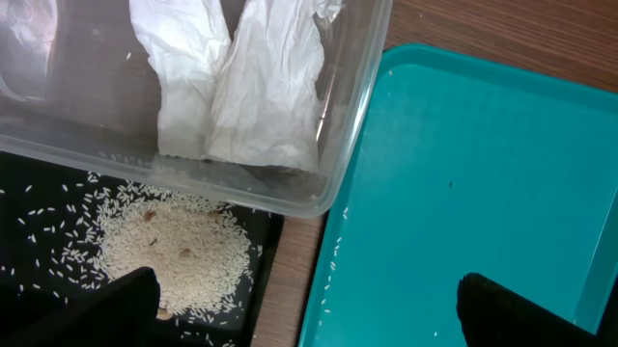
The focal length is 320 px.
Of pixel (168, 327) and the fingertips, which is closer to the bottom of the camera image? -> pixel (168, 327)
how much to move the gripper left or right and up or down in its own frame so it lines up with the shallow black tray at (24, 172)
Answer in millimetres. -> left 254 millimetres / down 48 millimetres
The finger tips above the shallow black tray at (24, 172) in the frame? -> no
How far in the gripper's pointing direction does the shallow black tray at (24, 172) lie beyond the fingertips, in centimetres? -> 17.9 centimetres
